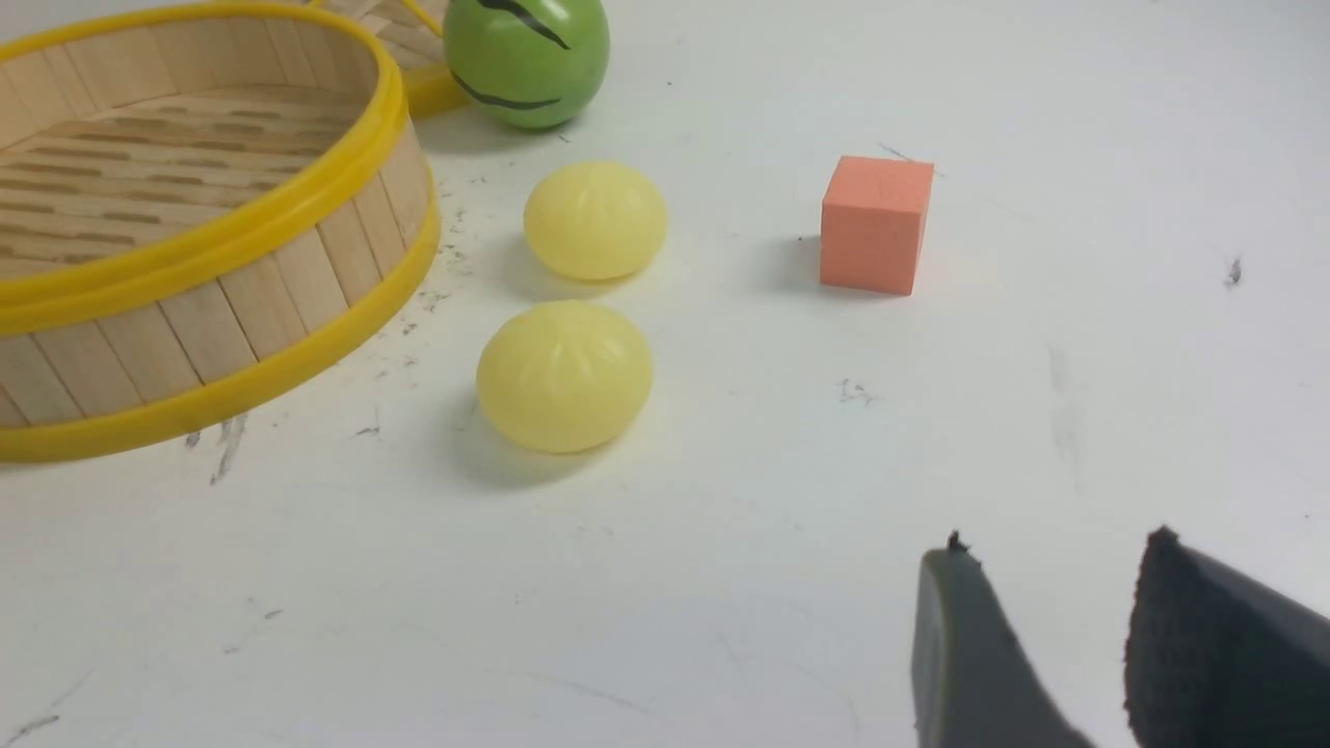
Question: Any idea how wide the orange cube is?
Answer: 3.5 centimetres

